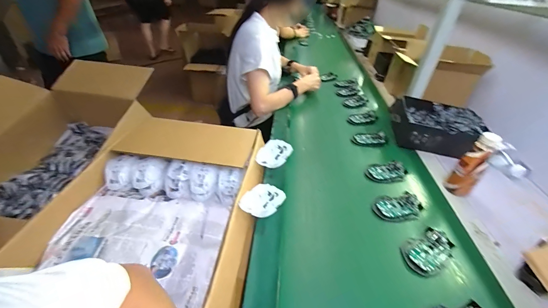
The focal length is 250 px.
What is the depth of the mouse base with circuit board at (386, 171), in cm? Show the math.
Endpoints: (365, 176), (406, 169)
Physical size ≈ 11.1 cm
Size in pixels = √((406 - 365)² + (176 - 169)²) = 42 px
Depth = focal length · physical size / size in pixels = 250 · 11.1 / 42 = 66.1 cm
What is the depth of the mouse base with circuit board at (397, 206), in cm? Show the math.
Endpoints: (373, 212), (421, 203)
Physical size ≈ 11.1 cm
Size in pixels = √((421 - 373)² + (212 - 203)²) = 49 px
Depth = focal length · physical size / size in pixels = 250 · 11.1 / 49 = 56.6 cm
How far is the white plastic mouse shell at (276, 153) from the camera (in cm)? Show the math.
Endpoints: (283, 140), (264, 166)
Physical size ≈ 8.8 cm
Size in pixels = √((283 - 264)² + (166 - 140)²) = 32 px
Depth = focal length · physical size / size in pixels = 250 · 8.8 / 32 = 68.8 cm
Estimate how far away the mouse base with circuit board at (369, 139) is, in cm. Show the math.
Endpoints: (351, 140), (387, 138)
Physical size ≈ 11.4 cm
Size in pixels = √((387 - 351)² + (140 - 138)²) = 36 px
Depth = focal length · physical size / size in pixels = 250 · 11.4 / 36 = 79.2 cm
